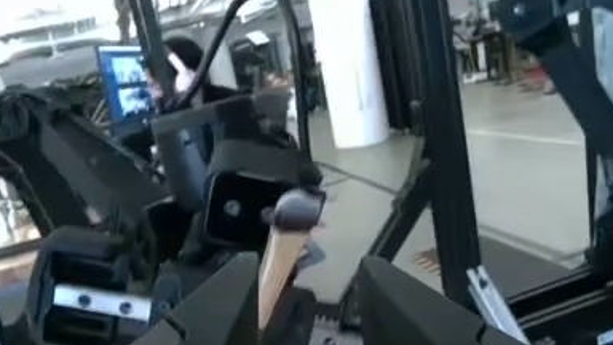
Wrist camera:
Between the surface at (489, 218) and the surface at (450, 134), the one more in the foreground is the surface at (450, 134).
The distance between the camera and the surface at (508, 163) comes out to 4.20 m.
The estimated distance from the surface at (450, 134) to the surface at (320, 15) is 4.92 m.
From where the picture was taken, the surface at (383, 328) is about 0.09 m away.
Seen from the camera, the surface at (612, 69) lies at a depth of 2.14 m.
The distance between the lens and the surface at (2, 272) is 1.33 m.
